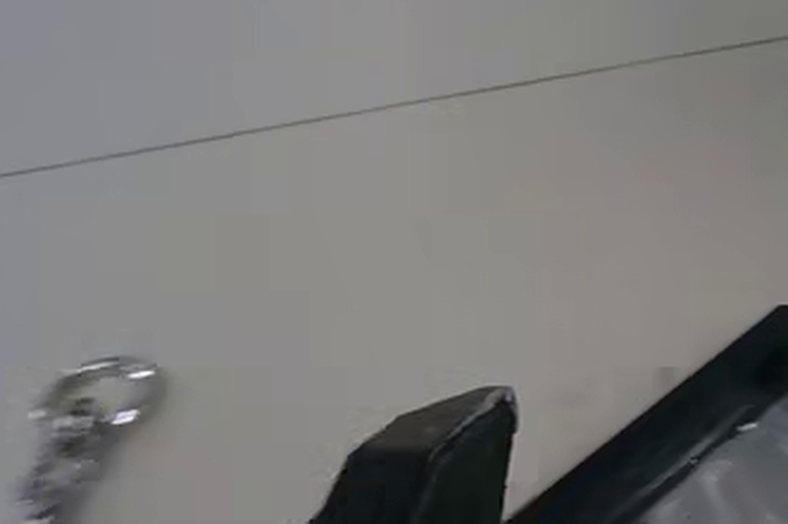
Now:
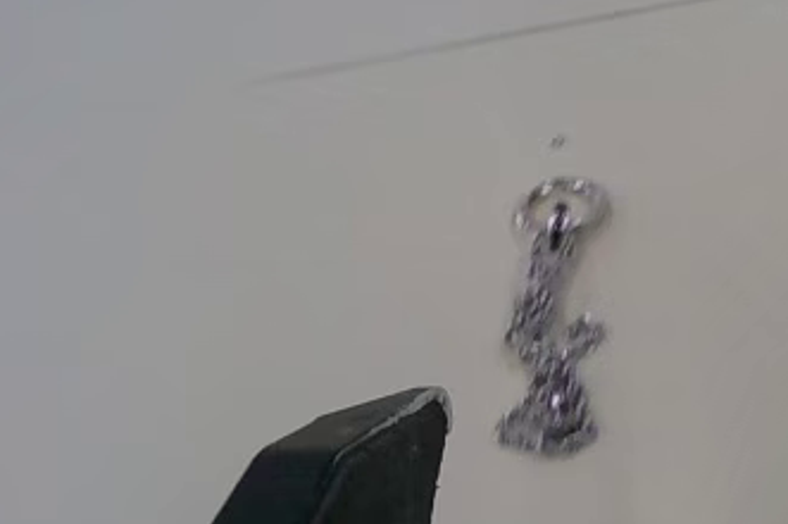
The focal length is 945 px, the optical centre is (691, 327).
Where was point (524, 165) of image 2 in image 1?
[71, 341]
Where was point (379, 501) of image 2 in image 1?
on the gripper
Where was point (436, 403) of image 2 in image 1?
on the gripper
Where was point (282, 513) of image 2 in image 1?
on the gripper
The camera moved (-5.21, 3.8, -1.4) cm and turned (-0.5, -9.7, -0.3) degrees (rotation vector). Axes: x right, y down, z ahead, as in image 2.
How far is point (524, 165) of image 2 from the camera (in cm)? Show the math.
Same point in image 1: (71, 341)
Lens distortion: too large to triangulate
Estimated depth: about 21.7 cm
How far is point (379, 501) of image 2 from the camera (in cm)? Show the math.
Same point in image 1: it moves with the camera, so can't triangulate
Estimated depth: about 8.0 cm
